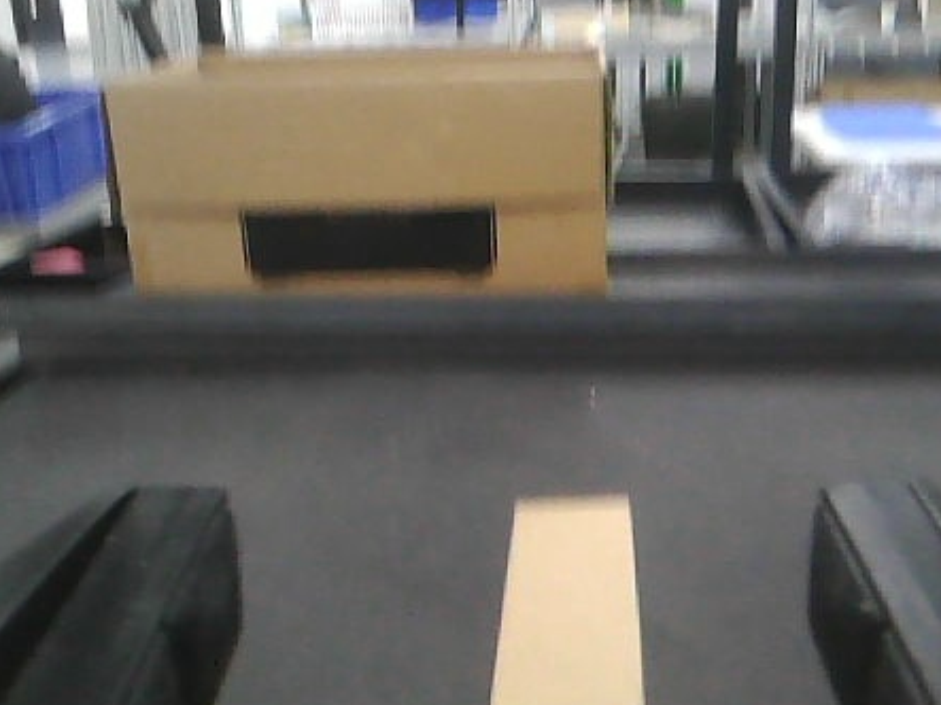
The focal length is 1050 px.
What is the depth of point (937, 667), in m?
0.074
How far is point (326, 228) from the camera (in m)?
1.029
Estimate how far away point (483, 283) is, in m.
1.039
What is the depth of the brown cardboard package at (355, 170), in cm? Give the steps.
Real size ≈ 46.1 cm
Endpoints: (117, 170), (604, 170)
Apparent size = 604 − 117 = 487 px
Depth = focal length × real size ÷ apparent size = 1050 × 46.1 ÷ 487 = 99.4 cm
